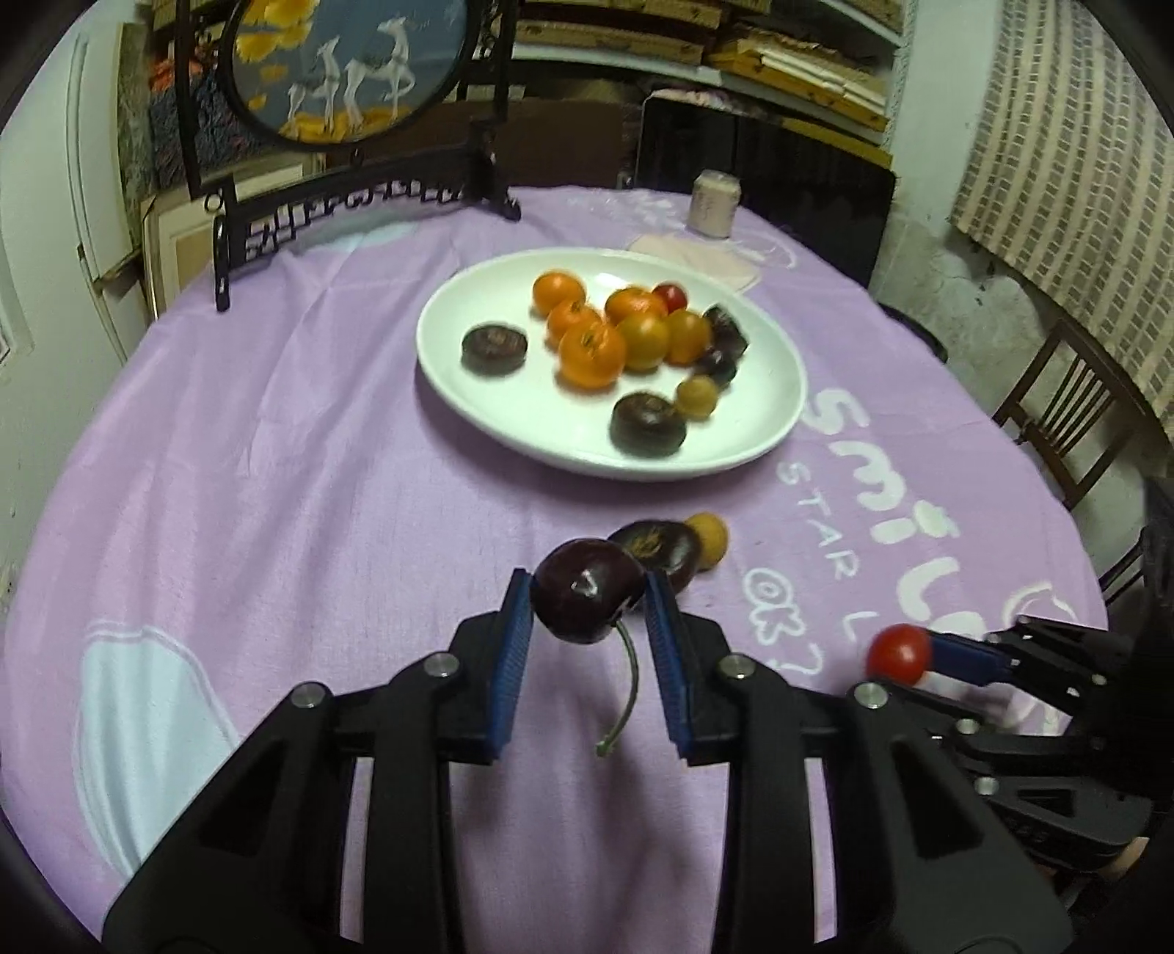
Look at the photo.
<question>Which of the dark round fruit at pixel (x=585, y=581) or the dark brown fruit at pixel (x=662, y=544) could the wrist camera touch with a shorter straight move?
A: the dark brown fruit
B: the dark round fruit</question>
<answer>B</answer>
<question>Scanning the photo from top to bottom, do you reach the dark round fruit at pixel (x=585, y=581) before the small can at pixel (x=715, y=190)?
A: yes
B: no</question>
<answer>B</answer>
